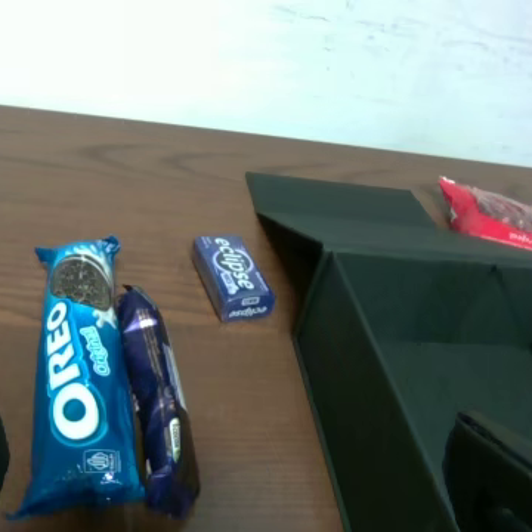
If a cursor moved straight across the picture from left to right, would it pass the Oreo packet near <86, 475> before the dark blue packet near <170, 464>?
yes
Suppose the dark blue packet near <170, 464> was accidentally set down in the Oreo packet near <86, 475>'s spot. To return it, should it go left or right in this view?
right
